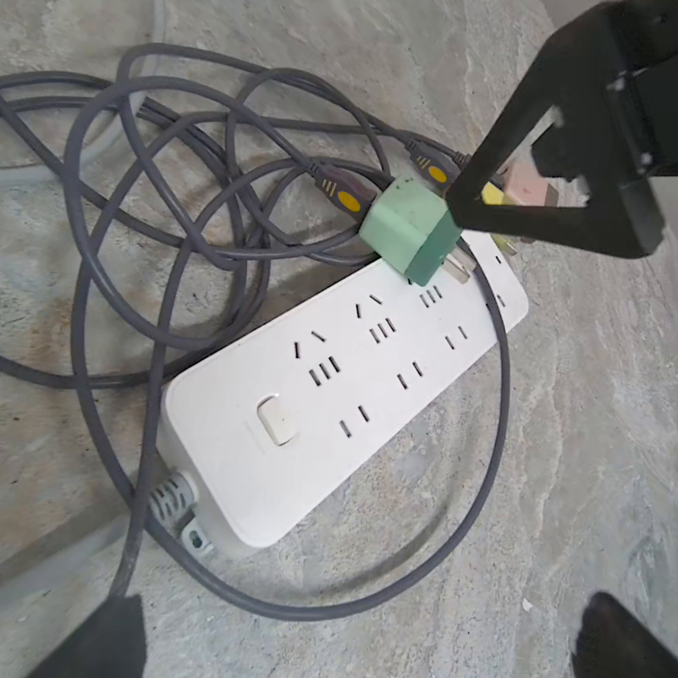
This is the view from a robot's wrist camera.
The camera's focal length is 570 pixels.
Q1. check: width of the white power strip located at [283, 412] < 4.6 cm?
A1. no

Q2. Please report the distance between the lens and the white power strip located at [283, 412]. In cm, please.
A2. about 23.0 cm

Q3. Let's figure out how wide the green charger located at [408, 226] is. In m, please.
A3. about 0.046 m

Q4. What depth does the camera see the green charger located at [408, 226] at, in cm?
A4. about 28.5 cm

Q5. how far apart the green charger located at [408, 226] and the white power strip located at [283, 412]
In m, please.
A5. about 0.109 m

